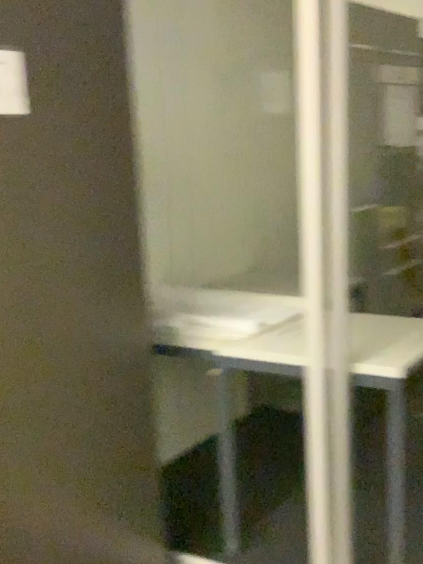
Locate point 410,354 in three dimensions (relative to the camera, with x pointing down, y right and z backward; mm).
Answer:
(211, 578, -2288)

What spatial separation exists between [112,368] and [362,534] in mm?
1046

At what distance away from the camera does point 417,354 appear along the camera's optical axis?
7.59 ft

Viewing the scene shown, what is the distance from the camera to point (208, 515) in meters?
2.86

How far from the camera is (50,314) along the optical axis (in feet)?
6.30

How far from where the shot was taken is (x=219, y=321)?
2717mm

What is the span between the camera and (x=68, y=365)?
2005 millimetres

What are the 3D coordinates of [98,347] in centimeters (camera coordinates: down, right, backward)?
(18, -31, -212)

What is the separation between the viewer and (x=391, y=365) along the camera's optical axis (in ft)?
7.26

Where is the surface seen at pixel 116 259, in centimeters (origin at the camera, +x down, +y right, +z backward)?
(-6, -26, -212)

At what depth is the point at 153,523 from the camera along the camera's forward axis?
2.44m

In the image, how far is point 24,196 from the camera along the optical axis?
6.00ft

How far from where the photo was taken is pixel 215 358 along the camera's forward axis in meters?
2.50
